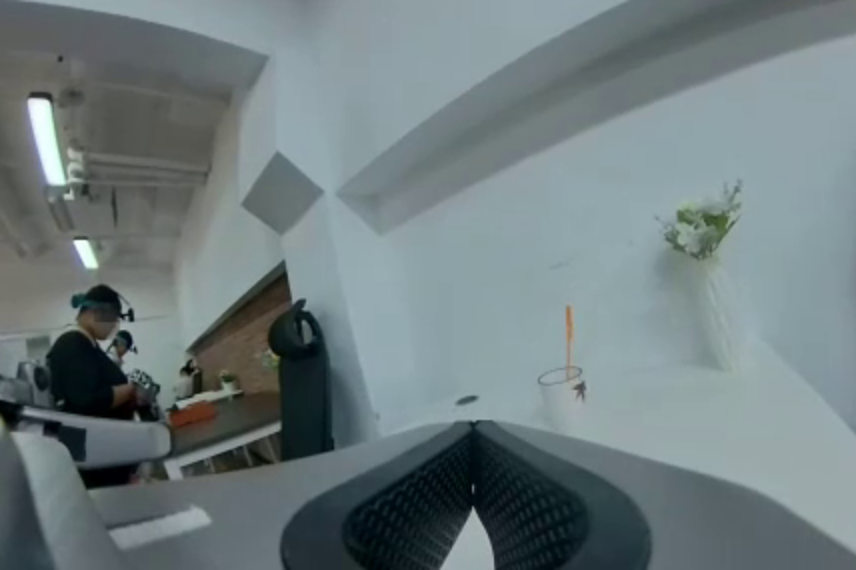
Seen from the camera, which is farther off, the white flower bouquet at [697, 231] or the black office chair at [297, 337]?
The black office chair.
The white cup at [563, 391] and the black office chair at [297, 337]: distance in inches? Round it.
About 28 in.
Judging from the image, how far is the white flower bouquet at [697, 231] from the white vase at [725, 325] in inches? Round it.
About 7 in.
